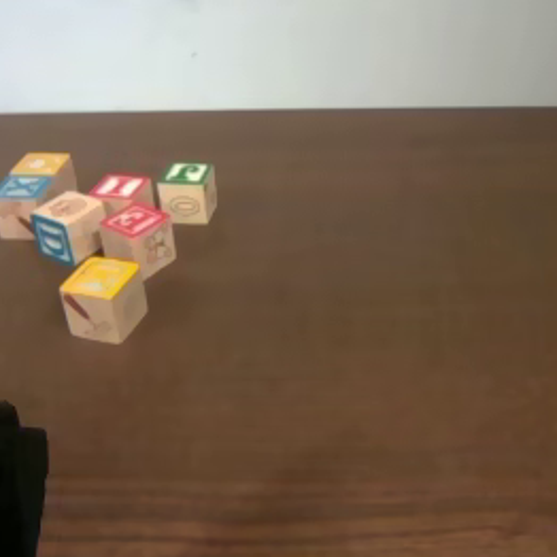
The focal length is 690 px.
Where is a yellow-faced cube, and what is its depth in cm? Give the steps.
Position in the image: (103, 290)
Edge pixels: (62, 300), (145, 300)
Size in the image = 145 - 62 = 83 px
Actual size ≈ 4.1 cm
Depth = focal length × actual size / size in the image = 690 × 4.1 / 83 = 34.1 cm
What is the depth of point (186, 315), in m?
0.378
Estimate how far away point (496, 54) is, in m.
0.618
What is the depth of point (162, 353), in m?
0.353
